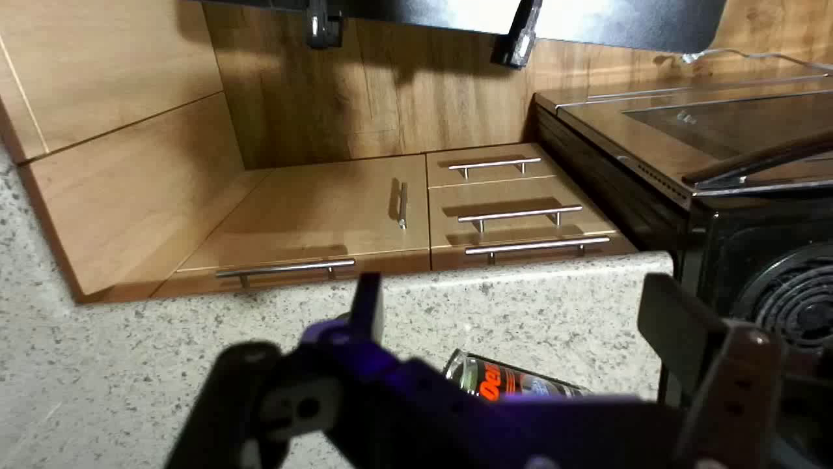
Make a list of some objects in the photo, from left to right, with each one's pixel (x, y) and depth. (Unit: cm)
wooden cabinet: [72, 71], 69.7 cm
wooden cabinet: [120, 212], 76.9 cm
wooden cabinet: [301, 224], 89.6 cm
wooden cabinet: [501, 163], 116.4 cm
wooden cabinet: [542, 218], 80.0 cm
black stove: [734, 181], 57.0 cm

